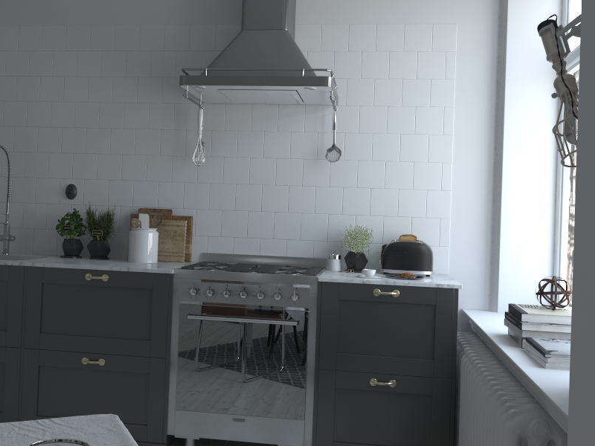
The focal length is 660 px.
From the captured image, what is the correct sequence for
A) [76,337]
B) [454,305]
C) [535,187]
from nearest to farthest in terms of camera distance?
1. [454,305]
2. [76,337]
3. [535,187]

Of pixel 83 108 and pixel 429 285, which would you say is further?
pixel 83 108

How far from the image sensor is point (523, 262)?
12.6 ft

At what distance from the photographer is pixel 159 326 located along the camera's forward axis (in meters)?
3.53

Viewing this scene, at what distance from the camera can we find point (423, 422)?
3.38 metres

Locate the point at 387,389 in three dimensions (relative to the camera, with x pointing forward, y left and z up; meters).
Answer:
(3.39, -0.46, -0.85)

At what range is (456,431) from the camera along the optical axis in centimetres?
348

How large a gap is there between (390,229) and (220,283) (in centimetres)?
113

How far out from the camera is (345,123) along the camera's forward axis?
4.03 metres

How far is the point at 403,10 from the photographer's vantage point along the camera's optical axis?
3986mm

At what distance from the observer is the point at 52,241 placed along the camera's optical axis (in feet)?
13.9

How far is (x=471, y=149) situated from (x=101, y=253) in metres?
2.33

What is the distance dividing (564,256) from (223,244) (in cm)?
199

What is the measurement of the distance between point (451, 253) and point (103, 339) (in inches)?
80.9

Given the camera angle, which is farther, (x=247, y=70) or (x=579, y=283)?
(x=247, y=70)

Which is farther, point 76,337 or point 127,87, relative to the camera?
point 127,87

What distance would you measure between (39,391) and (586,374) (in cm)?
306

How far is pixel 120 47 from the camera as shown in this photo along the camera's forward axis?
4.19 metres

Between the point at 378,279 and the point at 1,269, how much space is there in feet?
6.84

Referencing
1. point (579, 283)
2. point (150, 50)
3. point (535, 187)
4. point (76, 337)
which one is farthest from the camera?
point (150, 50)

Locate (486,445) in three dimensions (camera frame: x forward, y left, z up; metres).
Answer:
(2.56, -0.72, -0.85)

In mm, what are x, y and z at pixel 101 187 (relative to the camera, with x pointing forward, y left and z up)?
(4211, 1263, 228)

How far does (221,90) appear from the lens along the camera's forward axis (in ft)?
12.0
